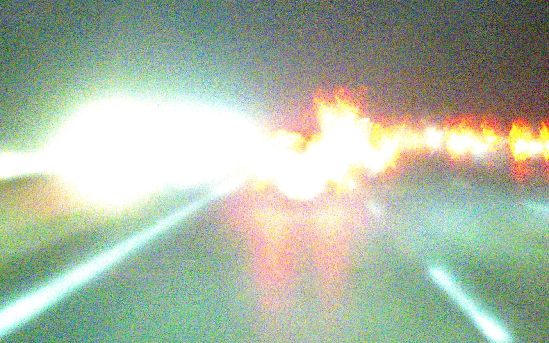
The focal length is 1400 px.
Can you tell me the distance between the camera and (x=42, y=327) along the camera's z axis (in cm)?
1141

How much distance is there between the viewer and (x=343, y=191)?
28715 mm

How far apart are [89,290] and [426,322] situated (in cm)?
424

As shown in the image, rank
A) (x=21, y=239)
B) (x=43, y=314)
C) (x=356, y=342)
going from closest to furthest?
(x=356, y=342)
(x=43, y=314)
(x=21, y=239)

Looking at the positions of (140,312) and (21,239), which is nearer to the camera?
(140,312)

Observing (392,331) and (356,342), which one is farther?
(392,331)

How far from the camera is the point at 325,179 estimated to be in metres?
28.6

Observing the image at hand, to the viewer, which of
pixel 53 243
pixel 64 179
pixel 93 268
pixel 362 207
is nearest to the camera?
pixel 93 268

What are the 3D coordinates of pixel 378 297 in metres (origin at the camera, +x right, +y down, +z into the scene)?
(1.01, 1.22, 13.75)

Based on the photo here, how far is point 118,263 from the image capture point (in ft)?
57.4

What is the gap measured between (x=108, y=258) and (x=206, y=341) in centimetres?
704

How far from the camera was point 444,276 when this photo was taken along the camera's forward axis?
1592 cm

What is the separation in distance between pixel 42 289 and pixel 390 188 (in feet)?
50.1

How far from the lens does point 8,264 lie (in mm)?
16431

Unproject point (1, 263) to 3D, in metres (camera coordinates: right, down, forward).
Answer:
(-3.16, 1.06, 16.42)

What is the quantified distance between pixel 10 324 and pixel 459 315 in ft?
12.4

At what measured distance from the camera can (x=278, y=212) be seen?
1133 inches

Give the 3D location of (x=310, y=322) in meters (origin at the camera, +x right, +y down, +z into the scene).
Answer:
(0.31, 1.26, 11.83)

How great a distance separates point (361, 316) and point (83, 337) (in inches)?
104

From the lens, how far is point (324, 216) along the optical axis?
28.8 meters

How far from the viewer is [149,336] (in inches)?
427

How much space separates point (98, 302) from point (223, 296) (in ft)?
4.41

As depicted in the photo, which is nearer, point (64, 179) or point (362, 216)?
point (64, 179)
